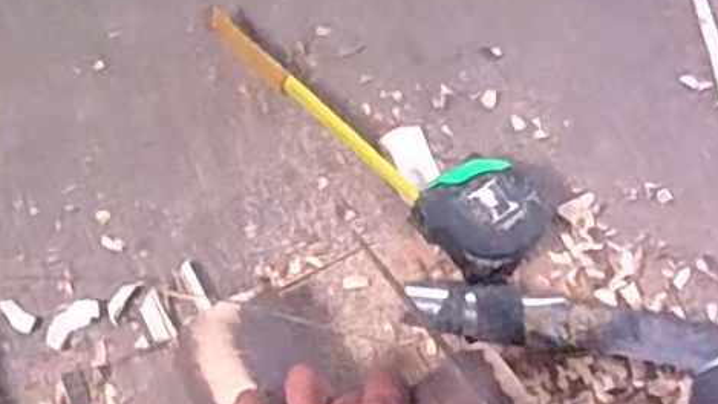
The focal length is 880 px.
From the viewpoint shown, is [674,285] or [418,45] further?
[418,45]

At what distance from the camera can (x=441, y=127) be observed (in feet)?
2.19

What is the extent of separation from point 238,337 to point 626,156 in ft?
1.05

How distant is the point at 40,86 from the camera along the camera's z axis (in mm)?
684

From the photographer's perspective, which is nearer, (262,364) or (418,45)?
(262,364)

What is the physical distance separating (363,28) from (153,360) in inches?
11.88

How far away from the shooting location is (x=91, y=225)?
64.0 centimetres

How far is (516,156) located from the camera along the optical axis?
2.159 ft

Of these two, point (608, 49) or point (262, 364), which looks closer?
point (262, 364)

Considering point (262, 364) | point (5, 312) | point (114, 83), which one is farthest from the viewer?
point (114, 83)

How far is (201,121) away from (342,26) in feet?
0.45

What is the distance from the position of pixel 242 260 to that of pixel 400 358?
5.13 inches

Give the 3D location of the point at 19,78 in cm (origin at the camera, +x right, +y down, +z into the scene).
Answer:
(-26.4, -9.6, 68.6)

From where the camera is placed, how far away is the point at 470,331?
58.4 centimetres

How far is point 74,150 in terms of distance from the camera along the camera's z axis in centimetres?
66.3

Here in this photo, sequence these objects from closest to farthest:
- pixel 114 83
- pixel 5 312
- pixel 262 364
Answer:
pixel 262 364 < pixel 5 312 < pixel 114 83

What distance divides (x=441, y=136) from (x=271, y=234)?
0.486 feet

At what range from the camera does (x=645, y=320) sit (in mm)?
602

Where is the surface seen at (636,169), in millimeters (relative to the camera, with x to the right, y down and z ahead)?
(209, -25, 655)

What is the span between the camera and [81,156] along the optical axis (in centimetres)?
66.1

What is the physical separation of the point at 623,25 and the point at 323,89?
250 millimetres

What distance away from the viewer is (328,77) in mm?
685

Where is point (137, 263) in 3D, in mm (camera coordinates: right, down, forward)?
(-157, 43, 631)
